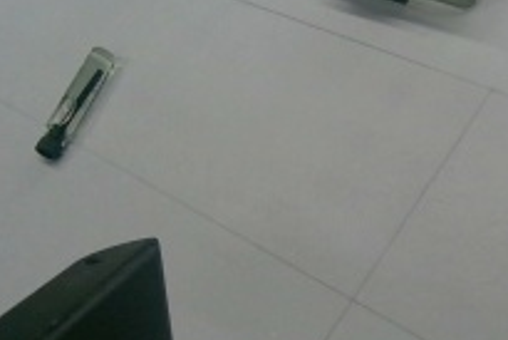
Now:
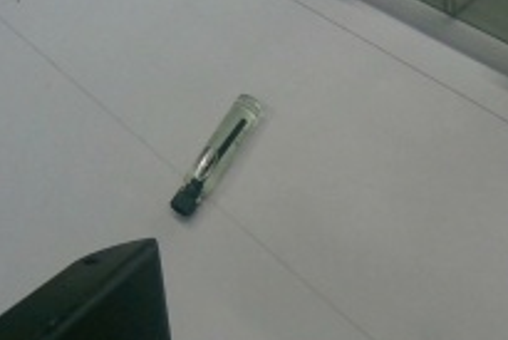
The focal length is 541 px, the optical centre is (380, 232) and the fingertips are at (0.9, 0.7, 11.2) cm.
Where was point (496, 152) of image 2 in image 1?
[325, 59]
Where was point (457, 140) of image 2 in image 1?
[290, 55]
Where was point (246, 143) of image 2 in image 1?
[104, 89]
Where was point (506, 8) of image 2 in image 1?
out of view
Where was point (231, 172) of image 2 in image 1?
[92, 115]
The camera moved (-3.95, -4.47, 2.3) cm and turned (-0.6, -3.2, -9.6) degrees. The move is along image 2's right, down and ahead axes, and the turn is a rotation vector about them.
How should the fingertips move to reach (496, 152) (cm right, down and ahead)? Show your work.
In image 1: (325, 59)
Lens distortion: small
With the camera's turn undone = (325, 59) rotated by (0.6, 3.2, 9.6) degrees = (385, 49)
Parallax in x = 385 - 496 = -111 px
Pixels from centre = 385 - 380 = 5 px
Depth = (focal length * move right - pixels from centre * move ahead) / parallax = (541 * (-3.95) - 5 * 2.3) / (-111) = (-2136.95 - 11.5) / (-111) = -2148.45 / (-111) = 19.4 cm
Right of the camera = (x - centre x) * depth / focal length = (496 - 380) * 19.4 / 541 = 4.2 cm
Down from the camera = (y - centre y) * depth / focal length = (152 - 232) * 19.4 / 541 = -2.9 cm
Offset = (right, down, depth) - fingertips = (4.2, -2.9, 19.4) - (0.9, 0.7, 11.2) = (3.3, -3.6, 8.2) cm
Between the fingers? no
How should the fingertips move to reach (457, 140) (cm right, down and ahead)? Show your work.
In image 1: (290, 55)
Lens distortion: small
With the camera's turn undone = (290, 55) rotated by (0.6, 3.2, 9.6) degrees = (351, 40)
Parallax in x = 351 - 457 = -106 px
Pixels from centre = 351 - 380 = -29 px
Depth = (focal length * move right - pixels from centre * move ahead) / parallax = (541 * (-3.95) - (-29) * 2.3) / (-106) = (-2136.95 - (-66.7)) / (-106) = -2070.25 / (-106) = 19.5 cm
Right of the camera = (x - centre x) * depth / focal length = (457 - 380) * 19.5 / 541 = 2.8 cm
Down from the camera = (y - centre y) * depth / focal length = (140 - 232) * 19.5 / 541 = -3.3 cm
Offset = (right, down, depth) - fingertips = (2.8, -3.3, 19.5) - (0.9, 0.7, 11.2) = (1.9, -4.0, 8.3) cm
Between the fingers? no
